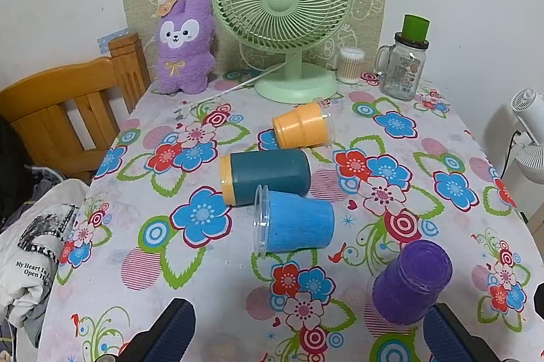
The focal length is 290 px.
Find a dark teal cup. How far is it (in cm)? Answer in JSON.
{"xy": [264, 175], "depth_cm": 34.0}
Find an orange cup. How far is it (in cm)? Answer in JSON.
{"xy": [303, 125], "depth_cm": 40.1}
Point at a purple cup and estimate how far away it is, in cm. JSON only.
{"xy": [410, 282], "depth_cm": 23.4}
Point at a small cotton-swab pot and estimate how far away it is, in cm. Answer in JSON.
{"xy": [350, 63], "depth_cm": 56.2}
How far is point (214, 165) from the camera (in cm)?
41.6
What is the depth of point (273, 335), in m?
0.275
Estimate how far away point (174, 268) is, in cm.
31.1
